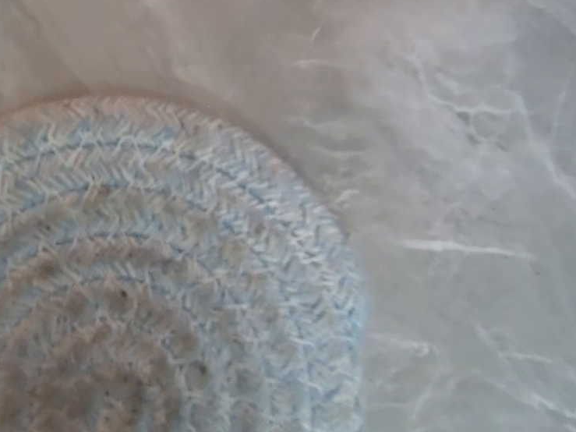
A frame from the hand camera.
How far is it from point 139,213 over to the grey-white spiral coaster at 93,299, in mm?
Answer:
18 millimeters.
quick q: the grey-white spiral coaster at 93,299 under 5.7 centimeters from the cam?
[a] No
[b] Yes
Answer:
[a] No
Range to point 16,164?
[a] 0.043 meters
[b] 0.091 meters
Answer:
[b] 0.091 meters
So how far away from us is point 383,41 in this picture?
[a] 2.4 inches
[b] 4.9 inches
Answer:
[b] 4.9 inches
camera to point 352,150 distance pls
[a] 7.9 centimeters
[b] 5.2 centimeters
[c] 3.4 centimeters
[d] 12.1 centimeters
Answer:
[d] 12.1 centimeters
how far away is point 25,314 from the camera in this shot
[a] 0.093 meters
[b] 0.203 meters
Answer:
[a] 0.093 meters
